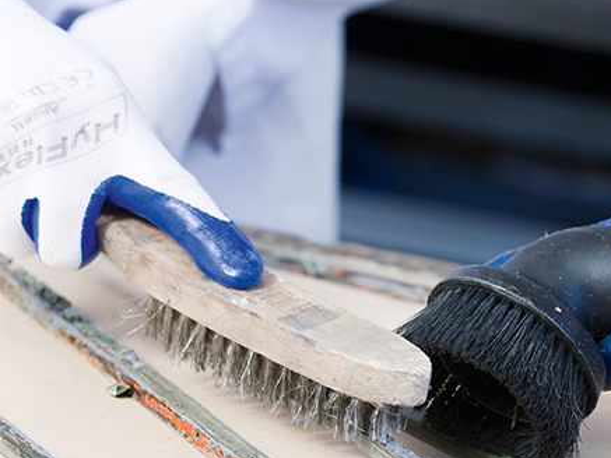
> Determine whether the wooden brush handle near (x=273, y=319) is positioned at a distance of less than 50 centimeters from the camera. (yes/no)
No
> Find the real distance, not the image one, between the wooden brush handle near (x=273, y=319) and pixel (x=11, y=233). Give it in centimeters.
About 14.6 centimeters.
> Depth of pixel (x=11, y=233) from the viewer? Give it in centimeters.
Looks like 70.2 centimeters.
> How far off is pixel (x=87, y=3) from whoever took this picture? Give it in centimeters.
Its depth is about 86.1 centimeters.
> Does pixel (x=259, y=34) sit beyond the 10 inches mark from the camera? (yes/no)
Yes
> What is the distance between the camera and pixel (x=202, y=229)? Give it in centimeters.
Depth: 65.6 centimeters.
